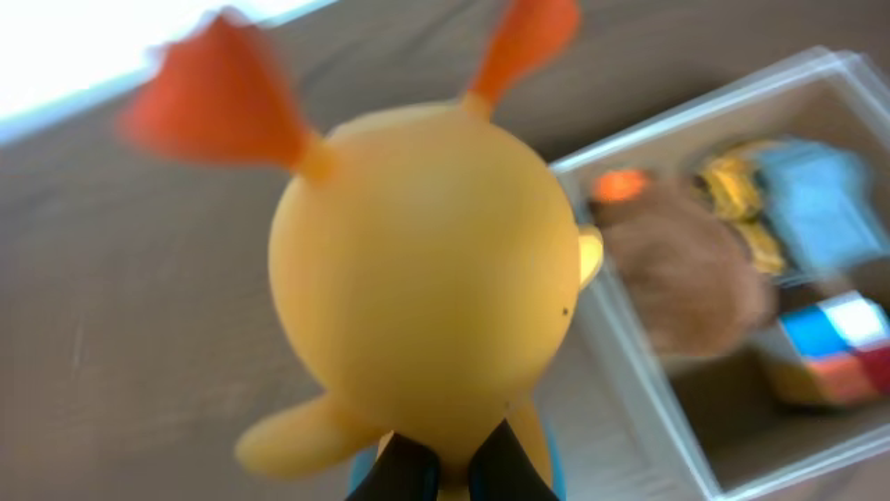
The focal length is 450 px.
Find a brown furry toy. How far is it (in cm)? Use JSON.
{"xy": [700, 291], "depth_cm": 24.5}
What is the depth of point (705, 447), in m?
0.293
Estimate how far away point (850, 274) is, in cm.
29.5
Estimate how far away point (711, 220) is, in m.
0.261
